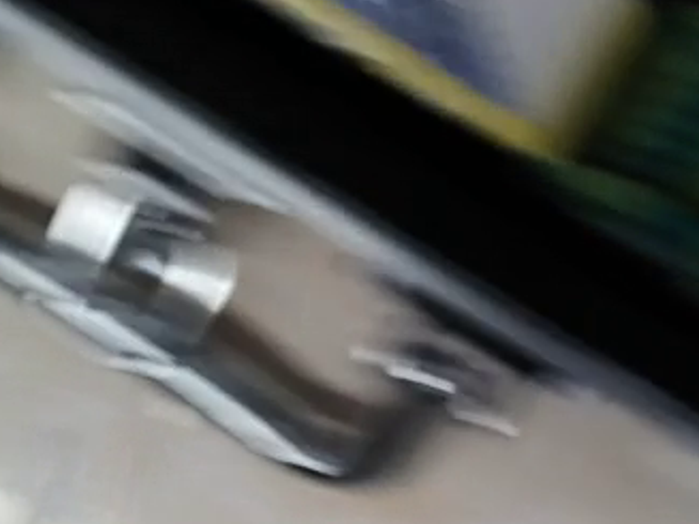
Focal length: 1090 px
Question: Can you measure the spot at pixel column 137, row 255 to the spot at pixel column 152, row 324 in cm?
Answer: roughly 1.1 centimeters

Question: Pick the nearer of the spot at pixel column 137, row 255 and the spot at pixel column 249, row 167.
Answer: the spot at pixel column 249, row 167

Question: The spot at pixel column 7, row 437 is how far from the camera in cm?
Answer: roughly 18.4 centimeters

Question: Looking at this photo, what's the depth of the spot at pixel column 578, row 353 in cm?
Answer: roughly 14.0 centimeters

Question: What is the distance between the camera and the spot at pixel column 338, row 336 in cm?
Answer: roughly 17.5 centimeters

